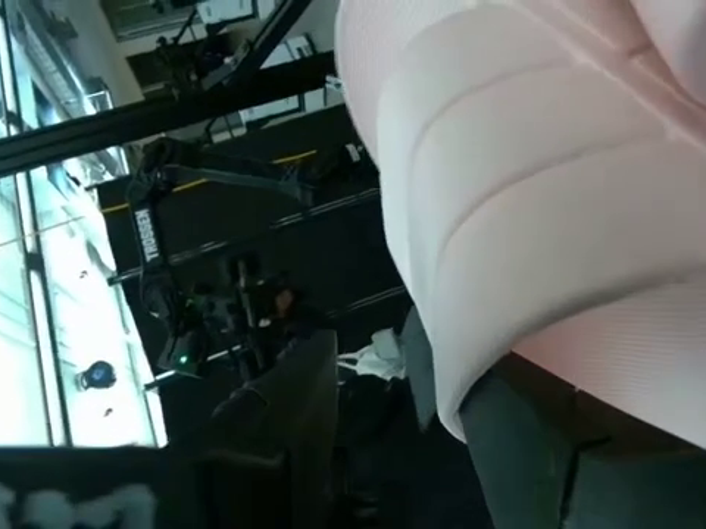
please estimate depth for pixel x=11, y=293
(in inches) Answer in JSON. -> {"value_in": 134.9}
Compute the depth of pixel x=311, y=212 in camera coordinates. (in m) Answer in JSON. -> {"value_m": 2.627}
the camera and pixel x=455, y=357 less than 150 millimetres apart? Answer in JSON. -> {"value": true}
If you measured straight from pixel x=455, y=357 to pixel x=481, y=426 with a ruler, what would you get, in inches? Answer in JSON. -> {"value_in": 0.6}
